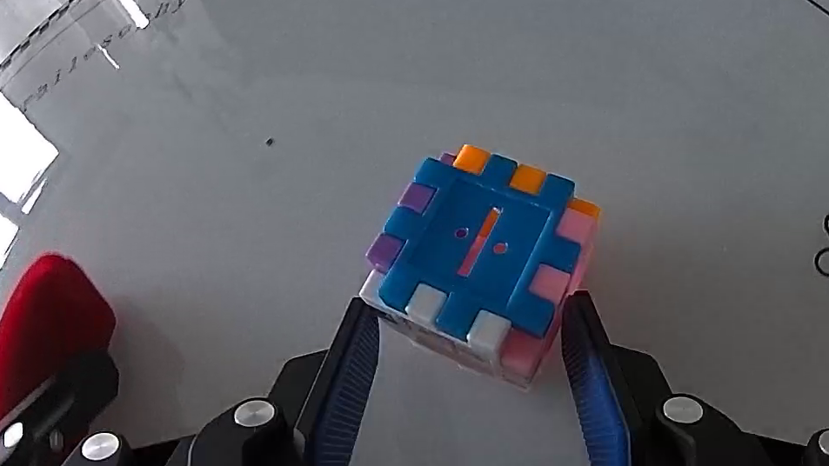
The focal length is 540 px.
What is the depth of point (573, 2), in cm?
20.4
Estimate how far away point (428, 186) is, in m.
0.108
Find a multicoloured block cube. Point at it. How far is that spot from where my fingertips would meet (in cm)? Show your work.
Where the fingertips would meet: at (475, 326), depth ≈ 12.9 cm
Multicoloured block cube: at (486, 242), depth ≈ 10.1 cm
Forward = object depth − fingertip depth = 10.1 − 12.9 = -2.8 cm
Right of the fingertips ≈ 0.2 cm
Down from the fingertips ≈ -2.4 cm
Total distance = √(forward² + right² + down²) = √((-2.8)² + 0.2² + (-2.4)²) = 3.7 cm
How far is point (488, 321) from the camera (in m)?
0.094
